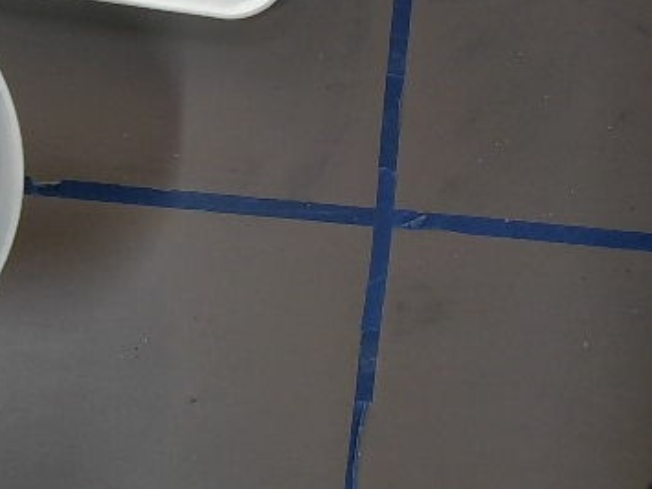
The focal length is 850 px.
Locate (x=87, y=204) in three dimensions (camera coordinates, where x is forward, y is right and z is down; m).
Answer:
(0.456, -0.128, -0.021)

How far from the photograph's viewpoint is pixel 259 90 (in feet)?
1.490

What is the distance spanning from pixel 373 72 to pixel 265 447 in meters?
0.213

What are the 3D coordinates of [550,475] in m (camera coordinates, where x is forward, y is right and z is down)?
(0.483, 0.124, 0.128)

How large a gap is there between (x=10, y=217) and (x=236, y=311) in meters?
0.130

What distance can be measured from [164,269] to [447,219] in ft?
0.510

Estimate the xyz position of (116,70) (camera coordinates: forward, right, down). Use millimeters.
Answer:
(450, -112, -93)

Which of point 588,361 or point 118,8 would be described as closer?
point 118,8

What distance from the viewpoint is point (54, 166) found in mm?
454

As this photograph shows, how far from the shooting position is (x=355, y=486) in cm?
48.0

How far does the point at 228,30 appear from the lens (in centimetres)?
45.0

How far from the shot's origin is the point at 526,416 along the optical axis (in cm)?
47.9

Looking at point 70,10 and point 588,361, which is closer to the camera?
point 70,10

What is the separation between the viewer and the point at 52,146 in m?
0.453

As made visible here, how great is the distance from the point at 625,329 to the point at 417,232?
0.127 metres

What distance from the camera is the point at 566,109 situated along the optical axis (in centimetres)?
46.0

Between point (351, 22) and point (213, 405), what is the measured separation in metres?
0.220

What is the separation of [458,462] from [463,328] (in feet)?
0.246

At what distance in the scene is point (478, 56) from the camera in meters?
0.456

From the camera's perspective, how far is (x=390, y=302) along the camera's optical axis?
469 millimetres
